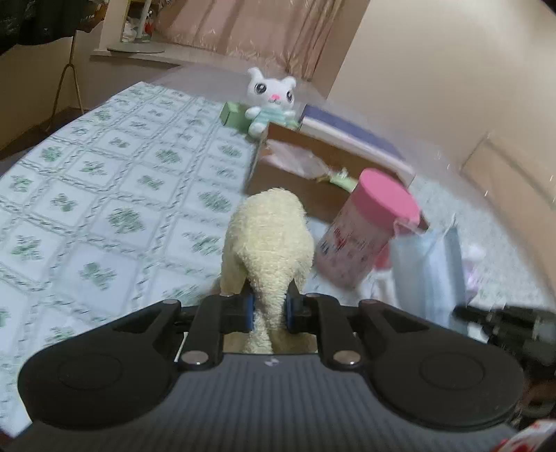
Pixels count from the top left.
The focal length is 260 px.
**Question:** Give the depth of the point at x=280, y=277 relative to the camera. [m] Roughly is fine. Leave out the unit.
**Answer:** 0.12

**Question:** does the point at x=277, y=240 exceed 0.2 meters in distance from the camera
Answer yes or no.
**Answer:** no

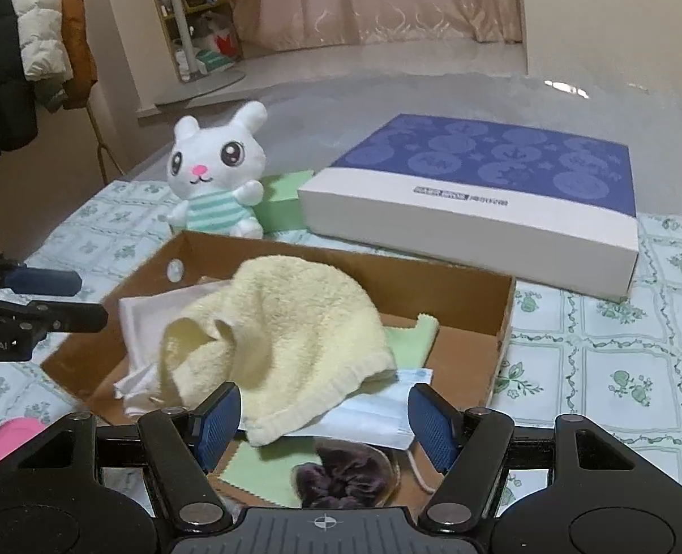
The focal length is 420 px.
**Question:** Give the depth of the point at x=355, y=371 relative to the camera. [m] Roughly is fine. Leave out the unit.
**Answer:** 0.30

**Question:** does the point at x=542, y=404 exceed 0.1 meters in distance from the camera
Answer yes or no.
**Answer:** yes

